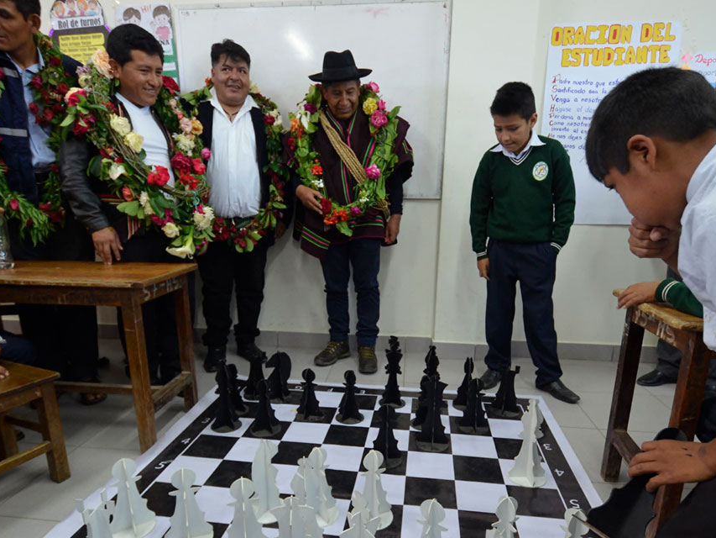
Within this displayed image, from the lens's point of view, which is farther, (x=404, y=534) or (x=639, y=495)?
(x=404, y=534)

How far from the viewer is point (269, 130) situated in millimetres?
2516

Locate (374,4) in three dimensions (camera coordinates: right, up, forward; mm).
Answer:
(93, 1484, 2495)

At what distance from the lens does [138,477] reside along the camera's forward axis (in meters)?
1.26

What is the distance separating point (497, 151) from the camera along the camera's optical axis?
7.35 feet

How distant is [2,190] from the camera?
1946 millimetres

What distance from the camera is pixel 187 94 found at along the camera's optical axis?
7.93 ft

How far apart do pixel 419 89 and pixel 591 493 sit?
6.99ft

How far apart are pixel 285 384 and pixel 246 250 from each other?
85cm

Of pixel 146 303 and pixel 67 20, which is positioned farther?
pixel 67 20

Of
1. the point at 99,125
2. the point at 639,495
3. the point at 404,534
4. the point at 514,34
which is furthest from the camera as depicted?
the point at 514,34

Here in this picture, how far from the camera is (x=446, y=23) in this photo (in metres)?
2.47

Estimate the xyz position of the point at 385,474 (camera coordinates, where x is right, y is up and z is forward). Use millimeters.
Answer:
(99, -739, 1598)

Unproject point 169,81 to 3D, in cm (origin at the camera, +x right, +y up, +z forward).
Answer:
(-99, 98, 232)

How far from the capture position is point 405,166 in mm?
2510

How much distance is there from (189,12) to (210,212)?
1.30m

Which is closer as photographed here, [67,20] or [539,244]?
[539,244]

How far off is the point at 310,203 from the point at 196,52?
1203 millimetres

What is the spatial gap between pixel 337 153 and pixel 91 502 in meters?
1.88

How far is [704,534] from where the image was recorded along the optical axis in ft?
2.51

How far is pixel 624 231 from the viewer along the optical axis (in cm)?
263

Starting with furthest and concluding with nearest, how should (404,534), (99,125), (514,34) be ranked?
(514,34) → (99,125) → (404,534)

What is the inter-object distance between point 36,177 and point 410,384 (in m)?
2.11
